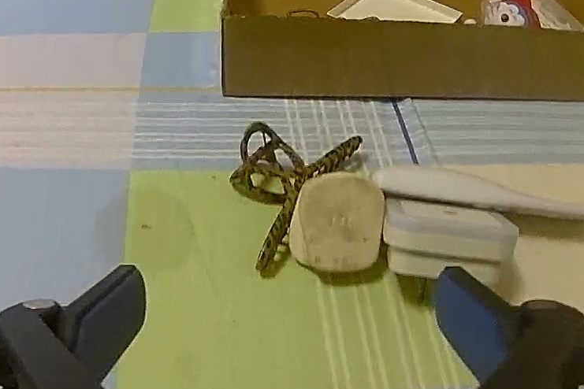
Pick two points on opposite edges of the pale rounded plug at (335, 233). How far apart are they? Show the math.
Physical size ≈ 5.1 cm
Endpoints: (331, 274), (342, 172)
Size in the image = sqrt((342 - 331)^2 + (274 - 172)^2) = 103 px
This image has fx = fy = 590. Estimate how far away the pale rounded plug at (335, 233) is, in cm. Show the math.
Distance from the camera = focal length * physical size / size in the image = 590 * 5.1 / 103 = 29.2 cm
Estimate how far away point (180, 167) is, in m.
0.35
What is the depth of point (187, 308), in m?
0.28
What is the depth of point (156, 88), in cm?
39.8
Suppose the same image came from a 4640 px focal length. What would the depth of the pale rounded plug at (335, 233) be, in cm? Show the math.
Distance from the camera = focal length * physical size / size in the image = 4640 * 5.1 / 103 = 229.7 cm
